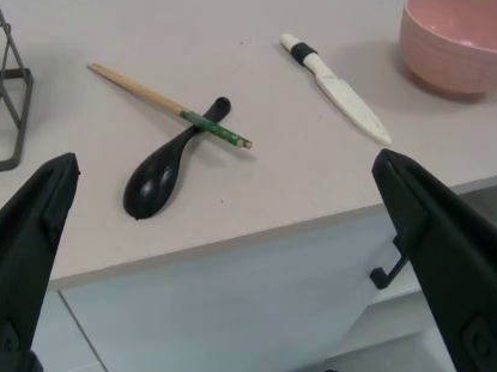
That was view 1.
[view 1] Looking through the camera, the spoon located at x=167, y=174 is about 12.0 inches away.
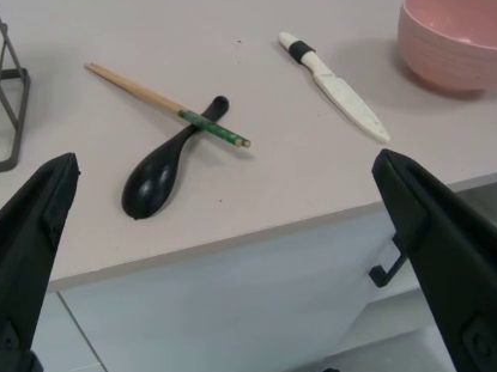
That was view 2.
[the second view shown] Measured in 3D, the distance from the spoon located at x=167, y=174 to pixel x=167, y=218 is 1.4 inches.
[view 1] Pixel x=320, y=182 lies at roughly 13.6 inches from the camera.
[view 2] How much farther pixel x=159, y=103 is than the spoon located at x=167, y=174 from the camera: 3.0 inches.
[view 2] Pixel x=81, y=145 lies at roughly 13.8 inches from the camera.
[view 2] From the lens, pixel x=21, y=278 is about 3.2 inches away.
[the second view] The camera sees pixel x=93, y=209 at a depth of 11.9 inches.
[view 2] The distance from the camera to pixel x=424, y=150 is 15.1 inches.
